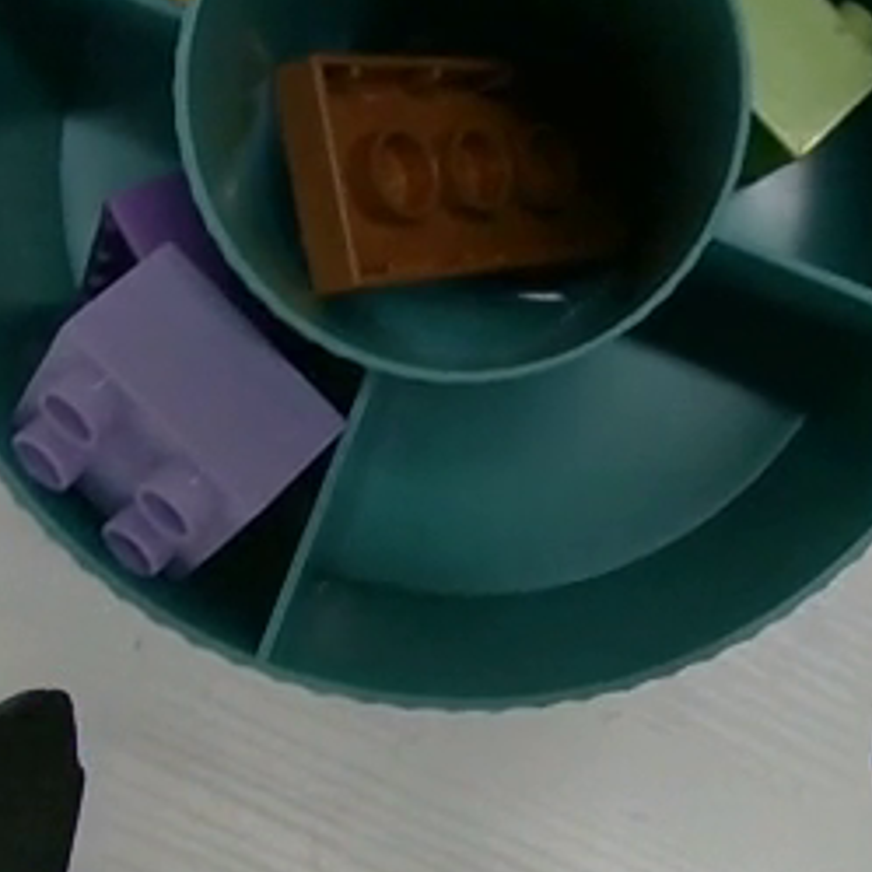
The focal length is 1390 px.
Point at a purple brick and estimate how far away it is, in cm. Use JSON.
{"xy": [162, 411], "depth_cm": 16.2}
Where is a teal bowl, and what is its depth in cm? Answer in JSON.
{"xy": [583, 481], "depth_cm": 24.9}
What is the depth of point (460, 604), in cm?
24.2
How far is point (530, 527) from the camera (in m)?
0.250
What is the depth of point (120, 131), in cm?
23.9
